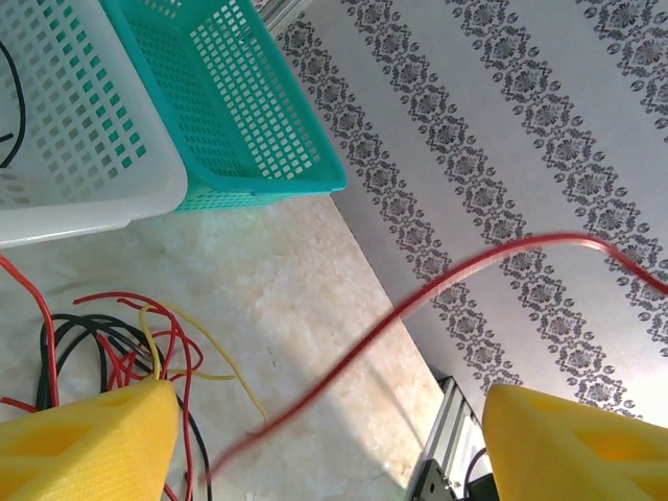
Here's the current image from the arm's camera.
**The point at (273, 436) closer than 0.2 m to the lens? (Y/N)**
N

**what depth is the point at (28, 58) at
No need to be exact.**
Looks like 0.29 m.

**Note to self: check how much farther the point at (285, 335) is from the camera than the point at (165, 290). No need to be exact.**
Roughly 0.09 m farther from the camera.

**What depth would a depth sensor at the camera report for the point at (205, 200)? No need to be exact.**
Looks like 0.37 m.

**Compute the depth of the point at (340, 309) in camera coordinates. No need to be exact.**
It's roughly 0.56 m from the lens.

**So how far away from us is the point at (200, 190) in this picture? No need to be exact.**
It's about 0.31 m away.

